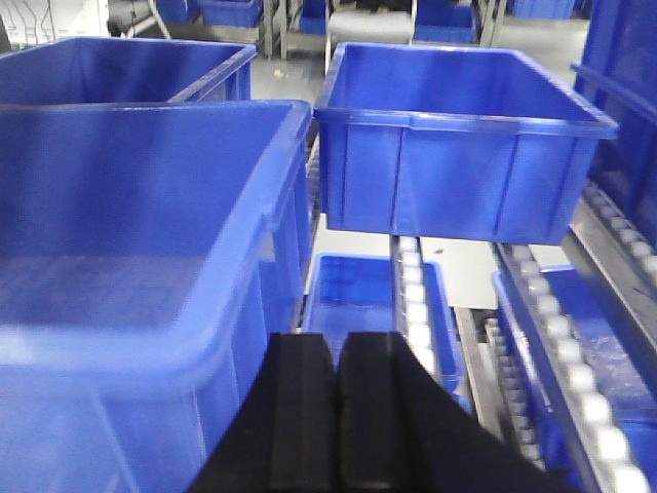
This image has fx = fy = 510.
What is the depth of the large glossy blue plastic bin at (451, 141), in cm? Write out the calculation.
Actual size ≈ 31.4 cm
Edge pixels: (321, 133), (593, 151)
Size in the image = √((593 - 321)² + (151 - 133)²) = 273 px
Distance from the camera = focal length · actual size / size in the image = 510 · 31.4 / 273 = 58.7 cm
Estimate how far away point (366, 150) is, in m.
0.610
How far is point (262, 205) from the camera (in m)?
0.282
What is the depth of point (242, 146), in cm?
49.2
